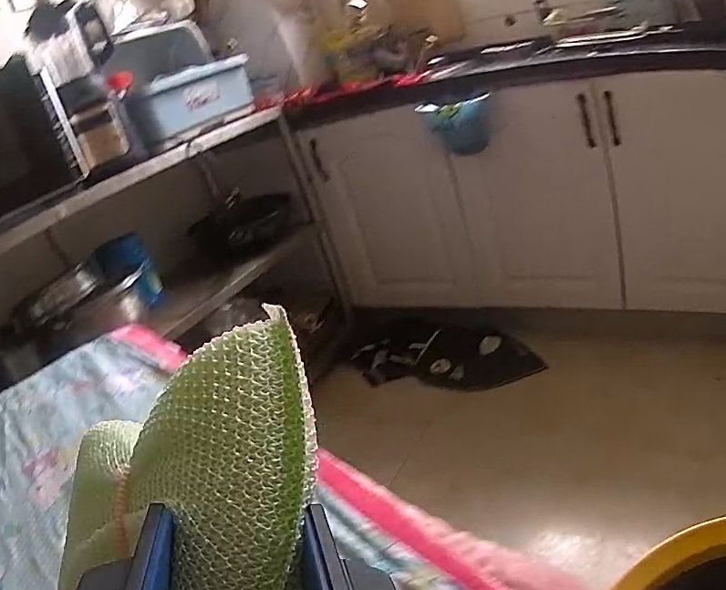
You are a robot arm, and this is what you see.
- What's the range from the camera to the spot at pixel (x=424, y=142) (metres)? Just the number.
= 1.41
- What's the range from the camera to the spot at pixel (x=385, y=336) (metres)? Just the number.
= 1.70
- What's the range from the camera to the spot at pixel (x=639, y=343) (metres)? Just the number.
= 1.37
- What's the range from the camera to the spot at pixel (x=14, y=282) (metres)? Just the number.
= 1.20
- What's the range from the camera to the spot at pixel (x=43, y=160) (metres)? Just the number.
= 0.83
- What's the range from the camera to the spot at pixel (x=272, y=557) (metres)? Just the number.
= 0.10
